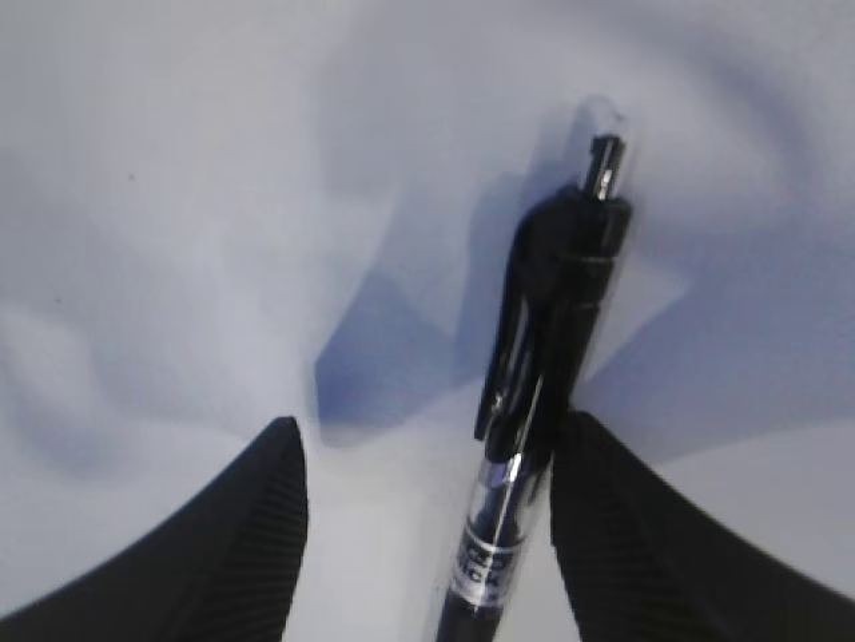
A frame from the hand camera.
Centering the claw on the pen means moving it 0.02 m to the right and 0.02 m up.
